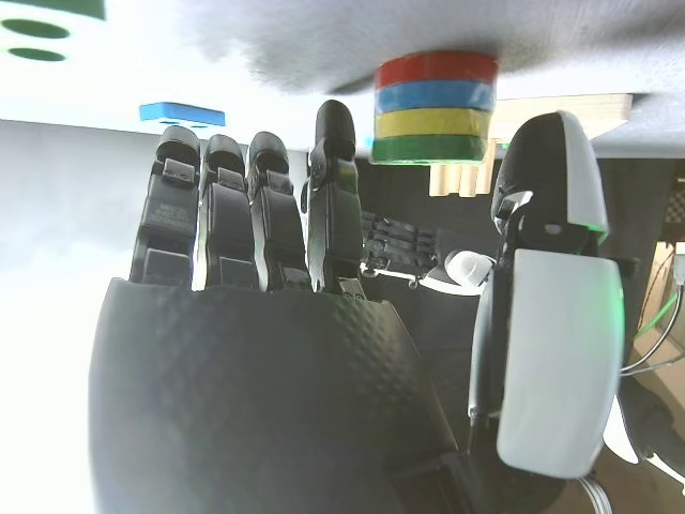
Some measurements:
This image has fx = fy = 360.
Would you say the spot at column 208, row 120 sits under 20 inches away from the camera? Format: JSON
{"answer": true}
